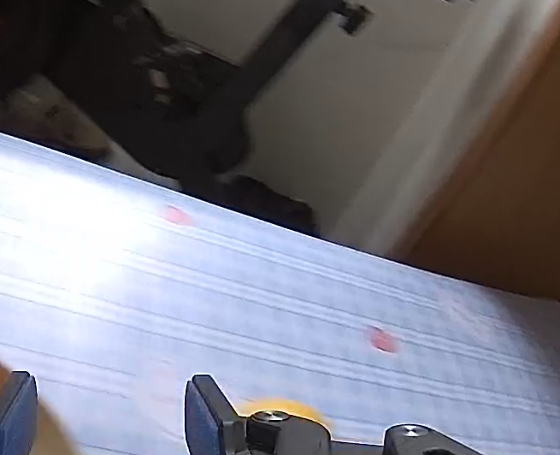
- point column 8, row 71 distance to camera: 105.5 cm
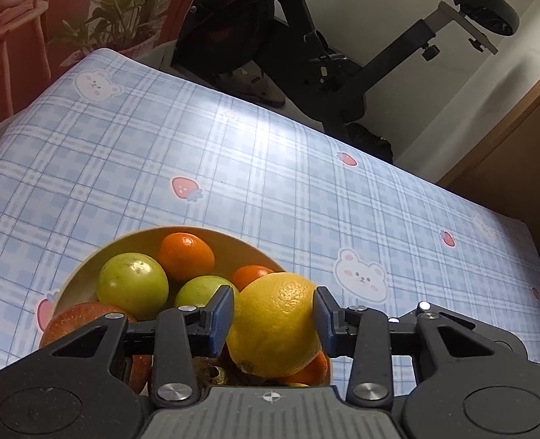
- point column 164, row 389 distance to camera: 6.2 cm
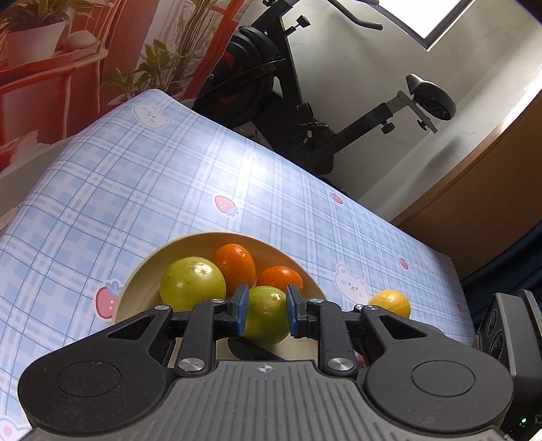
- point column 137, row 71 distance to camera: 55.0 cm
